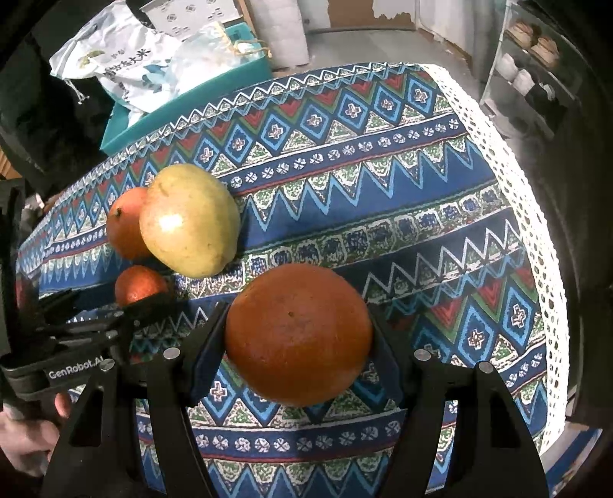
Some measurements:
1. What's the z-distance of point x=103, y=279 from the camera?
Estimated at 19.3 cm.
2. Compute the depth of point x=369, y=416 in camera coordinates.
Close to 11.4 cm.
3. Which one's nearer, point x=182, y=380 or point x=234, y=308?
That's point x=182, y=380.
4. Can you tell how far point x=204, y=425 is from the camera?
12.6 cm, roughly.
5. Tell me the distance from the viewpoint to point x=336, y=154.
Somewhere near 18.0 cm.
6. What's the camera's distance to point x=340, y=125?
Maybe 18.5 cm.
